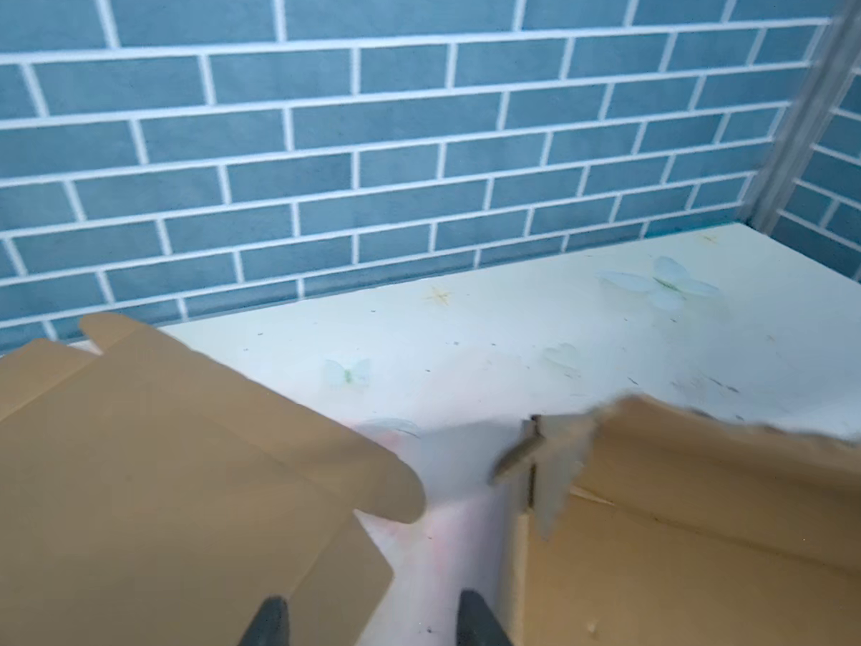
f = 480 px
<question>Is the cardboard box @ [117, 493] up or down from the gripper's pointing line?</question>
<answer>The gripper should go down.</answer>
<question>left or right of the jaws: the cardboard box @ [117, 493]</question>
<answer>Left, no doubt.</answer>
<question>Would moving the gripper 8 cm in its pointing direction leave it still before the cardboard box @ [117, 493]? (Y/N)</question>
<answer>Y</answer>
